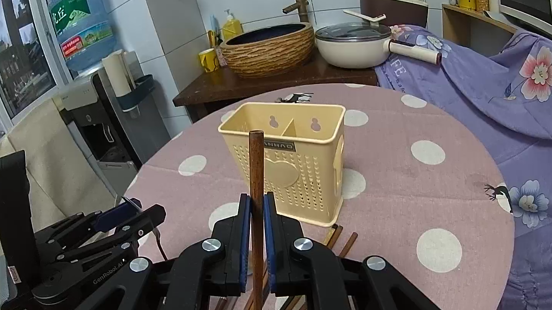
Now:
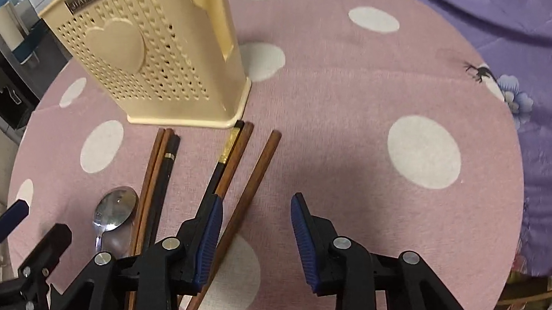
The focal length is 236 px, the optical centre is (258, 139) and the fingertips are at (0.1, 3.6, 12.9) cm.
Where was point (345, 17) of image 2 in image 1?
[408, 149]
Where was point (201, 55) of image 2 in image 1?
[327, 190]
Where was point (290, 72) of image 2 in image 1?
[367, 195]
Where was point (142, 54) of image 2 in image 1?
[293, 181]
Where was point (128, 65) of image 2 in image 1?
[279, 182]
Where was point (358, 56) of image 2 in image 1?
[411, 185]
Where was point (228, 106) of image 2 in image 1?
[330, 214]
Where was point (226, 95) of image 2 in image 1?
[330, 208]
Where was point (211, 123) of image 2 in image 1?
[317, 222]
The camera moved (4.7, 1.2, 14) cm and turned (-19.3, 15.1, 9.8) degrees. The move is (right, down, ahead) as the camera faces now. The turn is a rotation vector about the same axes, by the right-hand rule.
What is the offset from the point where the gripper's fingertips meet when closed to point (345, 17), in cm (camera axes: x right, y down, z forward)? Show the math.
Same point in image 1: (408, 149)
Lens distortion: too large to triangulate
Depth by eye ≈ 26.7 cm
Right of the camera ≈ 11.6 cm
Down from the camera ≈ -16.2 cm
From the fingertips = (right, down, depth) − fingertips = (11.6, -16.2, 26.7) − (0.1, 3.6, 12.9) = (11.5, -19.8, 13.8) cm
Is that point where the fingertips would close? no
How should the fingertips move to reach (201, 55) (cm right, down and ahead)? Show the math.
Same point in image 1: (327, 190)
Lens distortion: too large to triangulate
Depth by eye ≈ 13.7 cm
Right of the camera ≈ -3.5 cm
Down from the camera ≈ -5.2 cm
From the fingertips = (right, down, depth) − fingertips = (-3.5, -5.2, 13.7) − (0.1, 3.6, 12.9) = (-3.6, -8.8, 0.8) cm
Is that point where the fingertips would close? no
